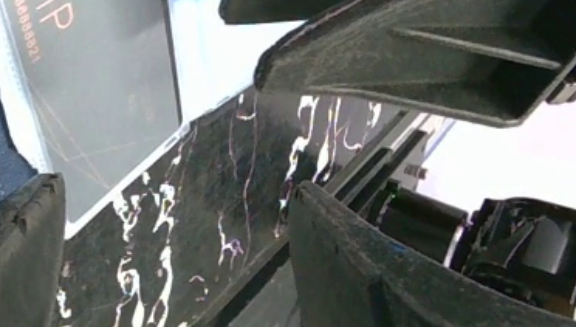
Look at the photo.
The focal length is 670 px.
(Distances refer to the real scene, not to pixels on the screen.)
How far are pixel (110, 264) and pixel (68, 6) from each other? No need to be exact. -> 10 centimetres
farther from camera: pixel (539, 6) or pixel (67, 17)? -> Pixel (539, 6)
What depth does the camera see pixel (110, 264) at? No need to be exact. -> 23 centimetres
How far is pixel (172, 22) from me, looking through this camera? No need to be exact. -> 19 centimetres
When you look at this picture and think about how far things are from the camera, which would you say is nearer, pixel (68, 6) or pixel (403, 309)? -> Pixel (403, 309)
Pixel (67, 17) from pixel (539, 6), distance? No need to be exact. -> 13 centimetres
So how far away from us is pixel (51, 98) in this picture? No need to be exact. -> 16 centimetres
